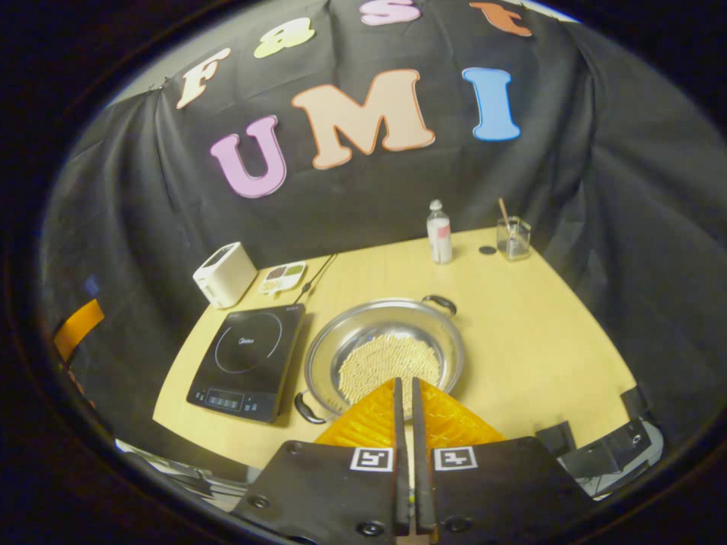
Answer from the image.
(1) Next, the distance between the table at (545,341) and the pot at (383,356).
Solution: 31.4cm.
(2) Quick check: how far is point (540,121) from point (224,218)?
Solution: 113.8cm.
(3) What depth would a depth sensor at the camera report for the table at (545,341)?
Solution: 33.8cm.
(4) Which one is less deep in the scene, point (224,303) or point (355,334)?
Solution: Point (355,334).
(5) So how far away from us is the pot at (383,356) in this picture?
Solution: 43.7cm.
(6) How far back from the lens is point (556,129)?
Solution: 44.3cm.
